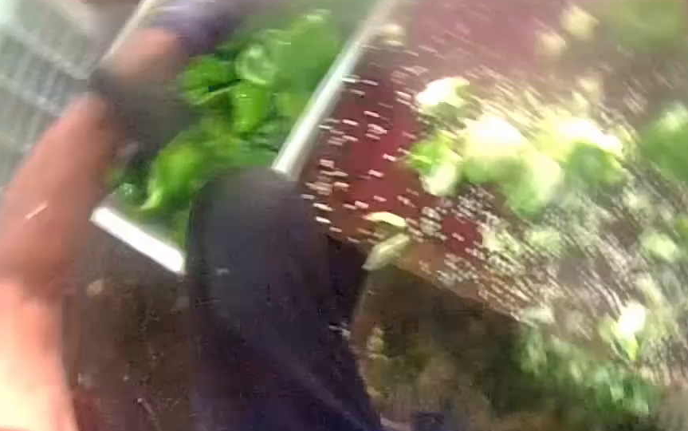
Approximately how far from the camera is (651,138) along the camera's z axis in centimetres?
41.7

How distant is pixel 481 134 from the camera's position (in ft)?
1.395

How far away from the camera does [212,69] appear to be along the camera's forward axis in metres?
0.606

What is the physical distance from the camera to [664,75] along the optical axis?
450mm

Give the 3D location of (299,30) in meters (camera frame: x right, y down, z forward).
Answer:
(-0.062, -0.237, 0.597)

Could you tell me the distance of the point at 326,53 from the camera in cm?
60.7

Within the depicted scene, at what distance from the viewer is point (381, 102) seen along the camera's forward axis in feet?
1.594

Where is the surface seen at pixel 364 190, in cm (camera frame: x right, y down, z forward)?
(1.9, -2.4, 46.9)

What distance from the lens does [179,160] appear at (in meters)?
0.668

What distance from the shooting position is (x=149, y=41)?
299mm

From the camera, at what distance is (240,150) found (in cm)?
64.9
